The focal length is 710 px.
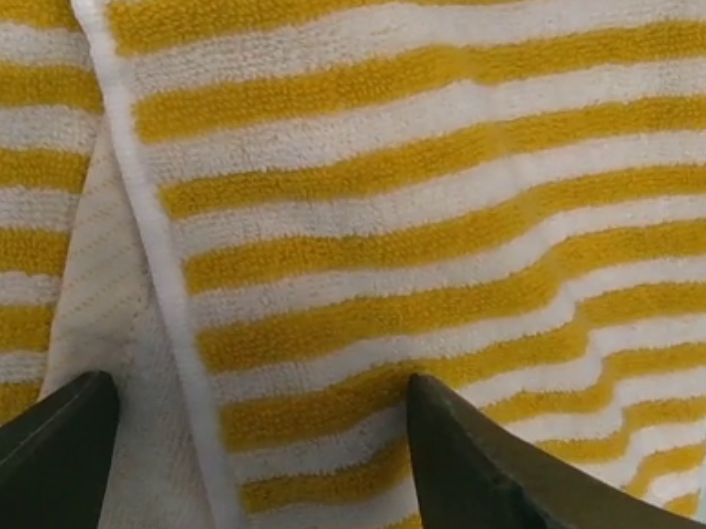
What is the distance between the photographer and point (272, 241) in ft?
0.431

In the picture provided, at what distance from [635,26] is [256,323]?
0.102 metres

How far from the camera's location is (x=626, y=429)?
184 millimetres

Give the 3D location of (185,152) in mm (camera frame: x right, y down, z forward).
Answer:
(-30, -20, 124)

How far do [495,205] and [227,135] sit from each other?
0.056 meters

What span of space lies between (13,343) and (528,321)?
10.4 cm

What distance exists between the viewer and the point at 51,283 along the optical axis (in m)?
0.132

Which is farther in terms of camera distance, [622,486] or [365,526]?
[622,486]

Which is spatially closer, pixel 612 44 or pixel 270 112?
pixel 270 112

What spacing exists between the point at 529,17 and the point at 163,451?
0.379ft

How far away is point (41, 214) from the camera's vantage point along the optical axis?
12.8cm

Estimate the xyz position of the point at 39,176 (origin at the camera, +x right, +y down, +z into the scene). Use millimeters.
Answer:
(-58, -16, 127)

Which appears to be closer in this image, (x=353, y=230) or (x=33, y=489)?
(x=33, y=489)

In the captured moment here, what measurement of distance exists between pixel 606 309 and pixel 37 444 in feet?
0.439

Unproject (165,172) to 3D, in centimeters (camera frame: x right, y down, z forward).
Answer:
(-3.3, -1.6, 12.4)

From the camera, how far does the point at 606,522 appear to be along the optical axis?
76 mm

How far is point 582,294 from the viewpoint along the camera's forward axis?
17.4 centimetres

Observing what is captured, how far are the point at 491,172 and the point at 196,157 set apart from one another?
2.34 inches

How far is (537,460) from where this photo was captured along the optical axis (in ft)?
0.325

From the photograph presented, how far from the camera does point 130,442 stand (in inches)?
5.47

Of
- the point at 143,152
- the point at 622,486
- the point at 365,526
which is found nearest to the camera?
the point at 143,152

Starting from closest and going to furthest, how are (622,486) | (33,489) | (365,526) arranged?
(33,489) < (365,526) < (622,486)

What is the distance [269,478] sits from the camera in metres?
0.139
